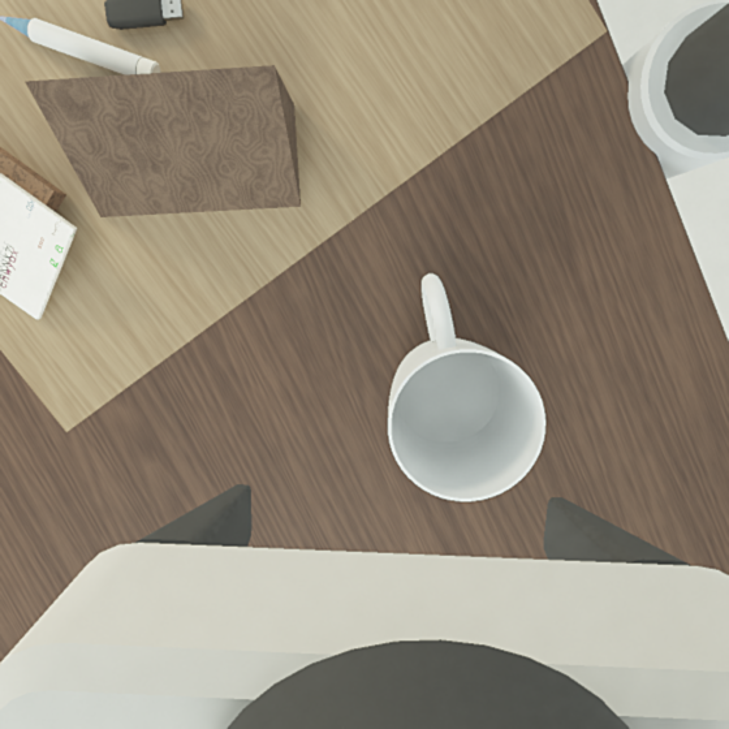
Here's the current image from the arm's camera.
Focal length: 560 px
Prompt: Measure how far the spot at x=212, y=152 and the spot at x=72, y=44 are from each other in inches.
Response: approx. 4.5 inches

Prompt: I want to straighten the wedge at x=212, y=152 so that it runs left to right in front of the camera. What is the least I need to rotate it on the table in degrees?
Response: approx. 3°

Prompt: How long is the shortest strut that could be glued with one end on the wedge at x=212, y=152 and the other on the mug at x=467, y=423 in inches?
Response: approx. 3.9 inches

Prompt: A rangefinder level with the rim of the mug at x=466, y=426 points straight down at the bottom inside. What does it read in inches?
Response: approx. 3.6 inches

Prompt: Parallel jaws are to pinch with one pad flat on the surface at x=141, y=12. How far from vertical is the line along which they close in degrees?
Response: approx. 2°

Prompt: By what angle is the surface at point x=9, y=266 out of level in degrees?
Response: approx. 18°

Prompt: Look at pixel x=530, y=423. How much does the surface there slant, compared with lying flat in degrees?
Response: approx. 89°

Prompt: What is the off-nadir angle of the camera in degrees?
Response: approx. 9°

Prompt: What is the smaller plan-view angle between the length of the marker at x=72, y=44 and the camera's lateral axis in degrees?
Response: approx. 19°

